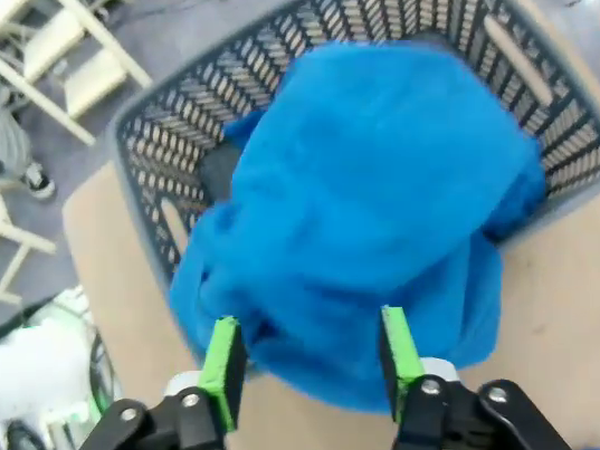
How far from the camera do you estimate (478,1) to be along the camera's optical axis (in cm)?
24.8

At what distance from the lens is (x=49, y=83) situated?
1.765 metres

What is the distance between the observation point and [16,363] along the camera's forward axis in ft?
1.515

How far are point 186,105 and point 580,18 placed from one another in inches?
58.68

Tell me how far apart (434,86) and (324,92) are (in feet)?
0.162

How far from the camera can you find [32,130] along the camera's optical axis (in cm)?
173.1

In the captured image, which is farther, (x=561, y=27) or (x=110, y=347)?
(x=561, y=27)

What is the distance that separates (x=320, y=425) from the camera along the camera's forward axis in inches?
13.45

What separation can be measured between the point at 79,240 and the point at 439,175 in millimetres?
433

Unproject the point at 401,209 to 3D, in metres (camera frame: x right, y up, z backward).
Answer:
(0.042, 0.007, -0.165)

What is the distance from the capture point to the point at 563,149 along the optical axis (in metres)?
0.250

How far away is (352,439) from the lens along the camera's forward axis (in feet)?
1.089

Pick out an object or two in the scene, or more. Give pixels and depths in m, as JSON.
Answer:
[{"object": "grey basket", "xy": [456, 19], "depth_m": 0.299}]

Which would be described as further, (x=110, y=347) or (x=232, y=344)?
(x=110, y=347)

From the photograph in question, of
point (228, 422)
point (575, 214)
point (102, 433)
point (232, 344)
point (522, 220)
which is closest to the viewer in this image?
point (102, 433)

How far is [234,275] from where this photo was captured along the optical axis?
16.7cm

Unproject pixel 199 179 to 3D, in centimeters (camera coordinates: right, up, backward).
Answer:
(-9.9, 4.6, -39.3)

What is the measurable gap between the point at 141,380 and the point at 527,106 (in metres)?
0.455
